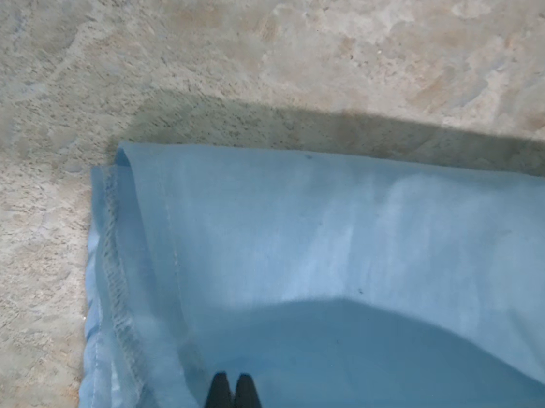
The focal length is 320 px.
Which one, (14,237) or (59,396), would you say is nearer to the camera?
(14,237)

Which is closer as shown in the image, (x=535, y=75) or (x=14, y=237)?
(x=14, y=237)

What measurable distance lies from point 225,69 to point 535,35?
5.47 inches

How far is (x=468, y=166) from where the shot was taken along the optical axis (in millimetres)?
171

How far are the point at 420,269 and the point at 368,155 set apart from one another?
0.051 metres

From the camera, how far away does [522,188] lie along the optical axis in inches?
6.17

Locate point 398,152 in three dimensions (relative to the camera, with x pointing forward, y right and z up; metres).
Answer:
(0.161, 0.057, 0.023)

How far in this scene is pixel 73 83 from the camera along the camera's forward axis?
12.3 centimetres

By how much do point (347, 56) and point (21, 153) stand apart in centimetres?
14.5

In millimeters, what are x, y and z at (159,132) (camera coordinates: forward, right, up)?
(136, -50, 29)

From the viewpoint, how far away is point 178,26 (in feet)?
0.417

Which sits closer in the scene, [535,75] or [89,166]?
[89,166]

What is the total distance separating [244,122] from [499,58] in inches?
4.62

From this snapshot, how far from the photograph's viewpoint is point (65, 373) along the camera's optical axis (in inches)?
6.07

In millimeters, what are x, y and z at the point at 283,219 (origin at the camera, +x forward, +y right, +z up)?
(123, 3, -5)

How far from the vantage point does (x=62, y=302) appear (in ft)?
0.475

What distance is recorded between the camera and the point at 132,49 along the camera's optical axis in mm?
125

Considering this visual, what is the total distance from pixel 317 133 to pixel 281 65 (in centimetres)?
3.2

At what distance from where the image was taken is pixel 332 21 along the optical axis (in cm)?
14.0

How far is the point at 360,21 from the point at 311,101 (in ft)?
0.118

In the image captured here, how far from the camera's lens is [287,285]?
0.401 feet
